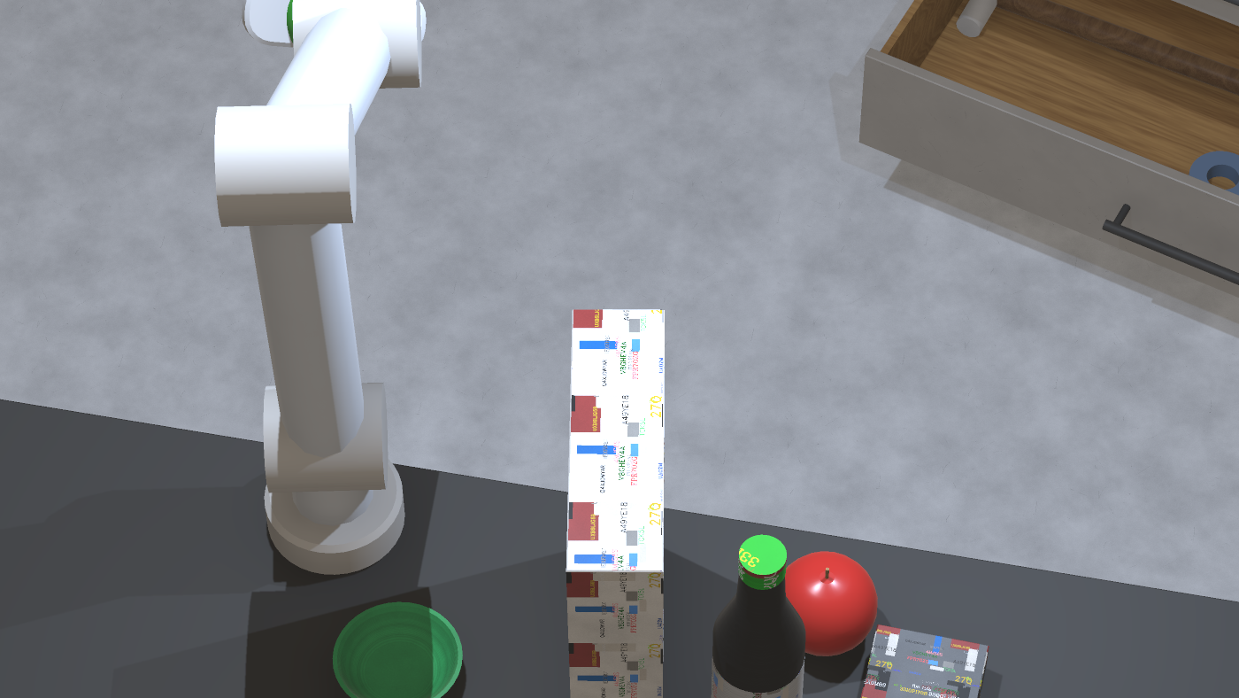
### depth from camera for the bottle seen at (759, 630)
approximately 2.36 m

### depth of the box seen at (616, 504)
approximately 2.29 m

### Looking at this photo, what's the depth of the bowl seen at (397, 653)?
approximately 2.54 m

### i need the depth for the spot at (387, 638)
approximately 2.55 m

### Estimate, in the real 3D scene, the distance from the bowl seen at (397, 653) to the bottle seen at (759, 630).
approximately 0.31 m

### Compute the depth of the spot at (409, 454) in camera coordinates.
approximately 3.68 m

